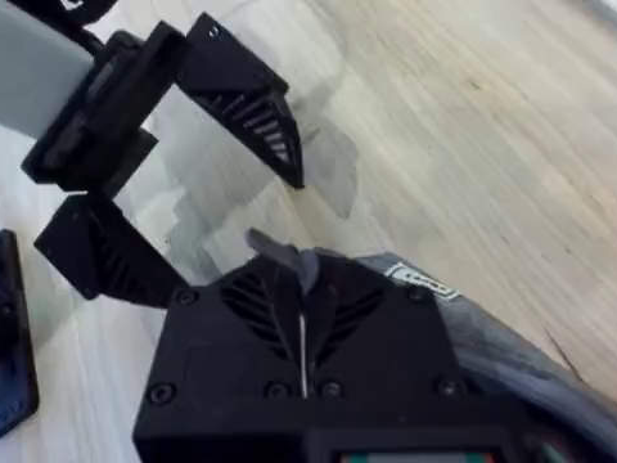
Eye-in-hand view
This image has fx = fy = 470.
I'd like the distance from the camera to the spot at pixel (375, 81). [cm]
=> 34.1
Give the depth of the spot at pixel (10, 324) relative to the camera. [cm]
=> 43.4
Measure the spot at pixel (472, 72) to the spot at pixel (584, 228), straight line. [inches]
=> 4.8
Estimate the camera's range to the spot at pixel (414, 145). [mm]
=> 313
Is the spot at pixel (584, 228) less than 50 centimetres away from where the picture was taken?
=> yep
